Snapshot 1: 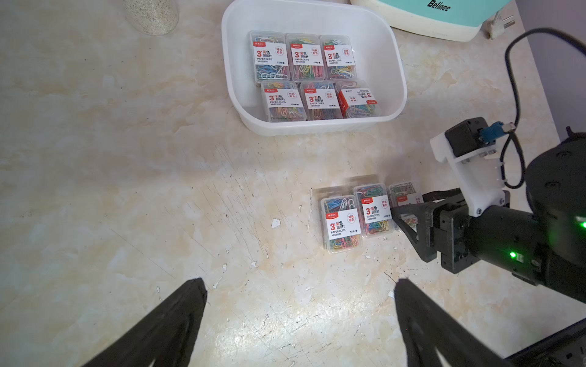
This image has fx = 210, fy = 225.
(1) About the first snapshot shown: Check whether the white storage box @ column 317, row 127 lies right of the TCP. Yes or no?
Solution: Yes.
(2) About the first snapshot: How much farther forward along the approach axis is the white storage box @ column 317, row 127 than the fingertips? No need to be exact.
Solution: Approx. 20cm.
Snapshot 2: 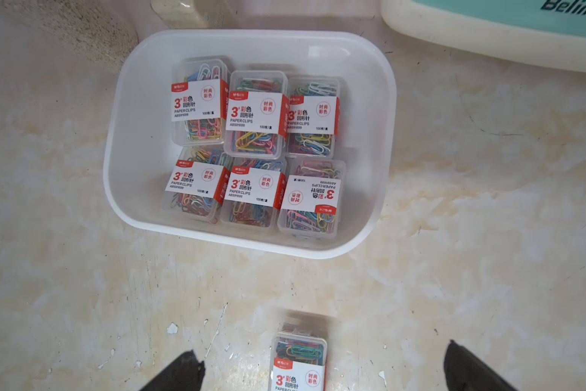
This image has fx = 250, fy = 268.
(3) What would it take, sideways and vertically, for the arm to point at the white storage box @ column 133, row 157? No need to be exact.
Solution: Left: 19cm; up: 3cm.
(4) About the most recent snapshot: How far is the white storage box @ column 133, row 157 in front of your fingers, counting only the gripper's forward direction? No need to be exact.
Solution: Approx. 18cm.
